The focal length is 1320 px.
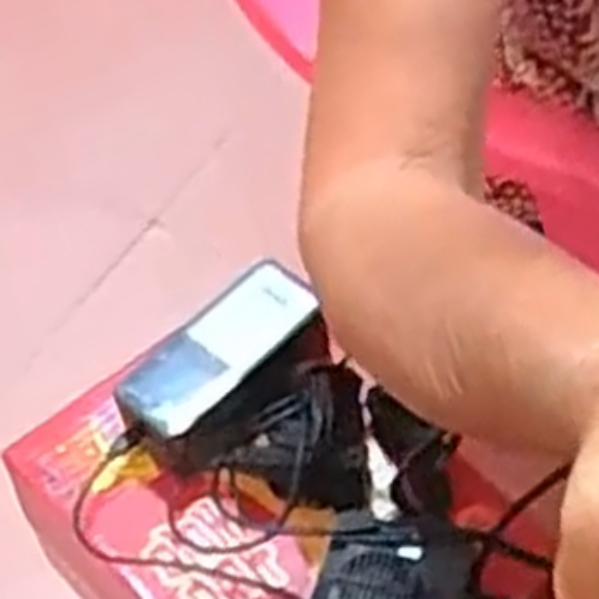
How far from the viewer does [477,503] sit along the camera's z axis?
2.420ft

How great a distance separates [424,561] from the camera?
2.227 feet

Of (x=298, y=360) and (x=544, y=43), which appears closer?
(x=544, y=43)

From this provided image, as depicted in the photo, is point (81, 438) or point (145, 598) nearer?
point (145, 598)

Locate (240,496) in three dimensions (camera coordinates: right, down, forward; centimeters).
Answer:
(-3.5, 11.4, 76.4)

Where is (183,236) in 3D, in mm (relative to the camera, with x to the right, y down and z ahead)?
(-121, -65, 1421)

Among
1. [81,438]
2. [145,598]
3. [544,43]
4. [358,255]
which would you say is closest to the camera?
[358,255]

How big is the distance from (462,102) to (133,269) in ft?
3.264

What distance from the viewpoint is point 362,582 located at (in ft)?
2.204

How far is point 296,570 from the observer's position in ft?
2.501

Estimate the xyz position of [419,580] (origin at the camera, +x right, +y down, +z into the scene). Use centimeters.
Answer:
(6.1, 14.6, 67.2)

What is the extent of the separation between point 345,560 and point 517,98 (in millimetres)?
274

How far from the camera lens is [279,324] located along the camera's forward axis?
2.608 ft

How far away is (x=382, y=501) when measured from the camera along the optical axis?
0.760m

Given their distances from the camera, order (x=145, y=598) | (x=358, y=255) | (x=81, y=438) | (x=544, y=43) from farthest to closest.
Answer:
(x=81, y=438) > (x=145, y=598) > (x=544, y=43) > (x=358, y=255)

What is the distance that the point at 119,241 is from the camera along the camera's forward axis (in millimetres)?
1451

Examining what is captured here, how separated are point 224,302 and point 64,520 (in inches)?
6.29

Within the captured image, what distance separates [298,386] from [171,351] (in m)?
0.081

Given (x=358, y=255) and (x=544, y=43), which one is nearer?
(x=358, y=255)

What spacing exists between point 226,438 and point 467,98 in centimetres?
35.6

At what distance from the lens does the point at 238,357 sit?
31.33 inches

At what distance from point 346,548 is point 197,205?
2.545ft

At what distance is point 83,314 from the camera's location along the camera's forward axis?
1458 millimetres
